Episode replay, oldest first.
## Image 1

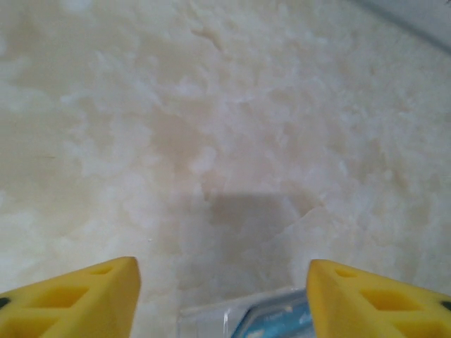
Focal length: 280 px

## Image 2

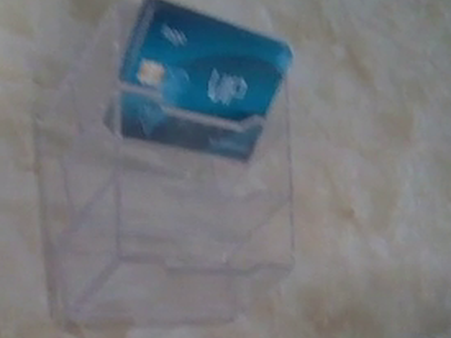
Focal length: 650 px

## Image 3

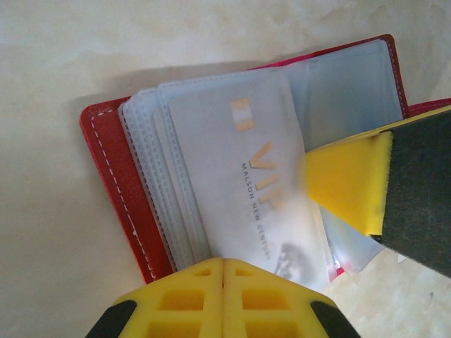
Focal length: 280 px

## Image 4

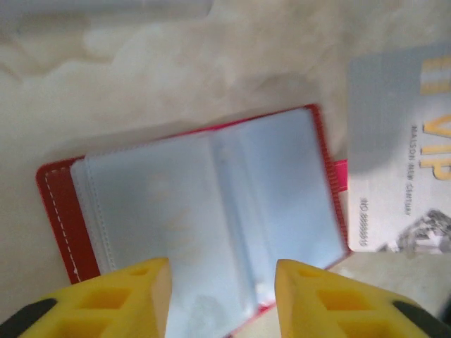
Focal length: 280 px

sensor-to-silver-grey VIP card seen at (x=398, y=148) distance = 10.8 centimeters
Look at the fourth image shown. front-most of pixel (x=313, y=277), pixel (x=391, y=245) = pixel (x=313, y=277)
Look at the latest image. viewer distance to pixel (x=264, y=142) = 15.1 centimeters
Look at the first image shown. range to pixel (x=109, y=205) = 17.5 centimeters
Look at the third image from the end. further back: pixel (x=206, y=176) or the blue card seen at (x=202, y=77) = pixel (x=206, y=176)
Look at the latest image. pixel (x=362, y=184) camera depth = 11.7 centimeters
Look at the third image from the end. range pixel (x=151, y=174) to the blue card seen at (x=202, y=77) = 6.0 centimeters
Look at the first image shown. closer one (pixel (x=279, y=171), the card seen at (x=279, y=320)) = the card seen at (x=279, y=320)
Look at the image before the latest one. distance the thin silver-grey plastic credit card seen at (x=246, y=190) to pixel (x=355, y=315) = 10.3 centimeters
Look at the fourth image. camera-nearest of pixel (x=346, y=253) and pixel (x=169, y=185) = pixel (x=169, y=185)
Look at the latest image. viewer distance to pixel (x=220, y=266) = 13.1 centimeters
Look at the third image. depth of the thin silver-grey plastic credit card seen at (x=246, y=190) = 9.8 centimeters
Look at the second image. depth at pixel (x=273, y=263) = 36.6 centimeters
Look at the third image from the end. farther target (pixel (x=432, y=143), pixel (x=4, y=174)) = pixel (x=432, y=143)
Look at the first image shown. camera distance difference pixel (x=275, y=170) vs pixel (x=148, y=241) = 6.1 centimeters
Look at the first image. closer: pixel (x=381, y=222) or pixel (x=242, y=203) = pixel (x=242, y=203)
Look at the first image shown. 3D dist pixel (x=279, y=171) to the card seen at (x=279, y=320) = 12.7 centimeters
